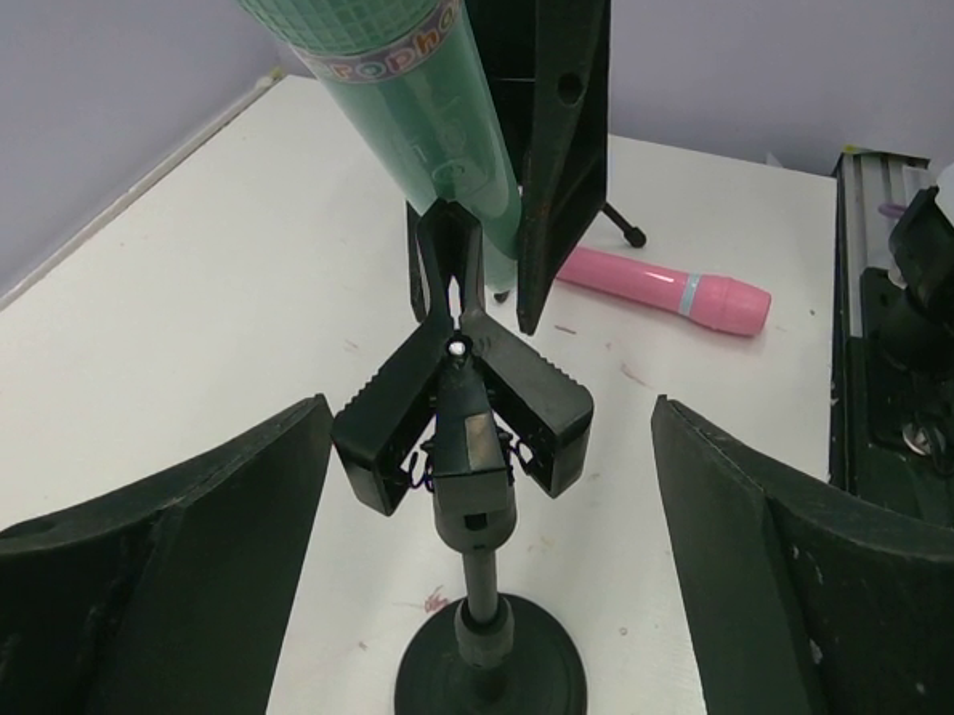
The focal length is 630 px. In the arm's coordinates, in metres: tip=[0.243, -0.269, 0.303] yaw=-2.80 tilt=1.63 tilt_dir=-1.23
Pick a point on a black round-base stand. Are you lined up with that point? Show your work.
Black round-base stand: at (539, 682)
Where the gripper would land if lowered straight down: (490, 416)
Error right in the picture: about 0.013 m
Error up in the picture: about 0.012 m, ignoring height (the point only appears below the landing spot because of the viewpoint)
Picture right, in the arm's axes = (cos(yaw), sin(yaw)) = (cos(-2.80), sin(-2.80)) = (-0.942, -0.335)
Picture up, in the arm's axes = (-sin(yaw), cos(yaw)) = (0.335, -0.942)
Move = error right * picture right + error up * picture up = 0.013 * (-0.942, -0.335) + 0.012 * (0.335, -0.942) = (-0.008, -0.016) m
New position = tip + move = (0.243, -0.269) + (-0.008, -0.016) = (0.235, -0.285) m
Length of the move = sqrt((-0.008)^2 + (-0.016)^2) = 0.018 m
Lined up (within 0.02 m)? 0.018 < 0.02, so yes
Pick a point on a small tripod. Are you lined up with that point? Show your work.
Small tripod: at (489, 654)
Where the gripper would land if lowered straight down: (490, 416)
Error right in the picture: about -0.009 m
Error up in the picture: about -0.006 m
Picture right, in the arm's axes = (cos(yaw), sin(yaw)) = (cos(-2.80), sin(-2.80)) = (-0.942, -0.335)
Picture up, in the arm's axes = (-sin(yaw), cos(yaw)) = (0.335, -0.942)
Move = error right * picture right + error up * picture up = -0.009 * (-0.942, -0.335) + (-0.006) * (0.335, -0.942) = (0.006, 0.009) m
New position = tip + move = (0.243, -0.269) + (0.006, 0.009) = (0.249, -0.260) m
Length of the move = sqrt(0.006^2 + 0.009^2) = 0.011 m
Lined up (within 0.02 m)? 0.011 < 0.02, so yes
